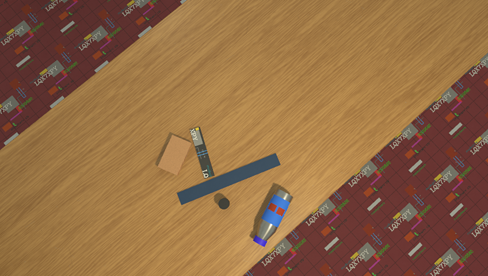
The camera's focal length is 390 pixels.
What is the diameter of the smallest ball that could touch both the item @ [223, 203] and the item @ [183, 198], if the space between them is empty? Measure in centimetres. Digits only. 2.1
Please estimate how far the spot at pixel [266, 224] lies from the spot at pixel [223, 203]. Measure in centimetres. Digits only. 10.8
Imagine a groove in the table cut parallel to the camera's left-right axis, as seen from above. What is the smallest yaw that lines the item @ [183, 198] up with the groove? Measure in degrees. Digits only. 22
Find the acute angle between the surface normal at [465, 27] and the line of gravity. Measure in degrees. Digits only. 0
